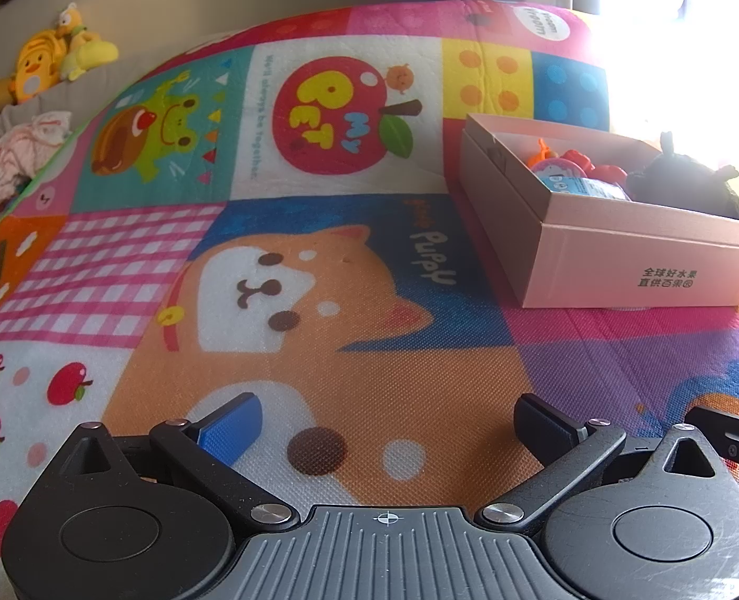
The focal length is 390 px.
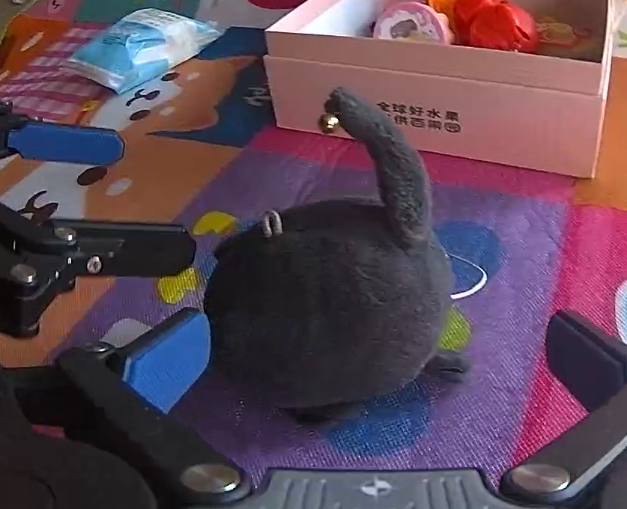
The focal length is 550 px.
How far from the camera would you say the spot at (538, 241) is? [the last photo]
~24.9 cm
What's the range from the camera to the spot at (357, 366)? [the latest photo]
~17.4 cm
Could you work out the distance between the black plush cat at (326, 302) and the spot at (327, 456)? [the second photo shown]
~6.4 cm
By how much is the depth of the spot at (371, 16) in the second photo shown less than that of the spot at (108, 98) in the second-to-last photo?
39.0 cm
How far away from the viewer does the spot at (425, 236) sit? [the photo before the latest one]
~27.2 cm
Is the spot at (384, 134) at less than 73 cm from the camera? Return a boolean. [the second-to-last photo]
true
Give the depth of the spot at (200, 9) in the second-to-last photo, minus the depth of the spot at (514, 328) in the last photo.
67.2 cm
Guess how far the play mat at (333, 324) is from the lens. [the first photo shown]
~19.9 cm
